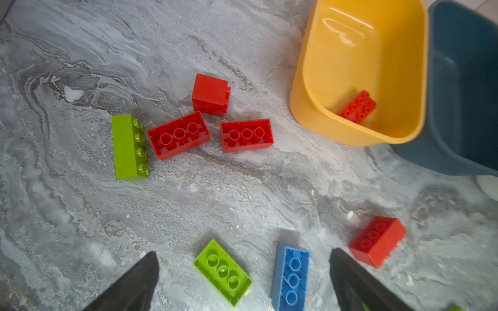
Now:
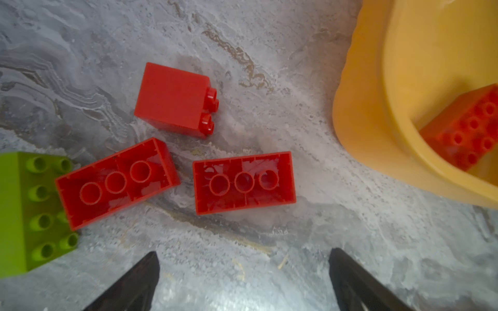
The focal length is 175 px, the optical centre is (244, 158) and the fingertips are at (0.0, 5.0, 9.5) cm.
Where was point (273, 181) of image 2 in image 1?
[261, 133]
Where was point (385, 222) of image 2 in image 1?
[322, 161]
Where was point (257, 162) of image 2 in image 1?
[253, 124]
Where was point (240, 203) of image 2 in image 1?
[245, 144]
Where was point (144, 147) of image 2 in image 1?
[194, 115]
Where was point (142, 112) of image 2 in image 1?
[194, 96]
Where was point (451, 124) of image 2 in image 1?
[344, 107]
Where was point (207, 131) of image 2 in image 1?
[225, 110]
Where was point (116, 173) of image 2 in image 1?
[179, 128]
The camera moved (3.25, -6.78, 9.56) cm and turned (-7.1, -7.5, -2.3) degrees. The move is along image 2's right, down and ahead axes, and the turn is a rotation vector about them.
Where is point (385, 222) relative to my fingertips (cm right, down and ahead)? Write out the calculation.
In image 1: (322, 161)
Lens distortion: small
Corrected for the turn = (322, 161) rotated by (7.1, 7.5, 2.3) degrees = (352, 143)
Disparity in y = 143 - 222 = -79 px
Pixels from centre = 143 - 158 = -15 px
Depth = (focal length * move down - pixels from centre * move ahead) / disparity = (175 * (-6.78) - (-15) * 9.56) / (-79) = (-1186.5 - (-143.4)) / (-79) = -1043.1 / (-79) = 13.2 cm
Right of the camera ≈ 10.7 cm
Down from the camera ≈ 4.5 cm
Offset = (right, down, depth) - fingertips = (10.7, 4.5, 13.2) - (0.0, 5.0, 9.5) = (10.7, -0.5, 3.7) cm
Would the fingertips close on that exact spot? no
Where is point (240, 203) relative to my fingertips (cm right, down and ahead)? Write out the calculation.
In image 1: (245, 144)
Lens distortion: small
Corrected for the turn = (245, 144) rotated by (7.1, 7.5, 2.3) degrees = (269, 122)
Disparity in y = 122 - 203 = -81 px
Pixels from centre = 122 - 158 = -36 px
Depth = (focal length * move down - pixels from centre * move ahead) / disparity = (175 * (-6.78) - (-36) * 9.56) / (-81) = (-1186.5 - (-344.16)) / (-81) = -842.34 / (-81) = 10.4 cm
Right of the camera ≈ -0.2 cm
Down from the camera ≈ 2.5 cm
Offset = (right, down, depth) - fingertips = (-0.2, 2.5, 10.4) - (0.0, 5.0, 9.5) = (-0.2, -2.5, 0.9) cm
Would the fingertips close on that exact spot? no
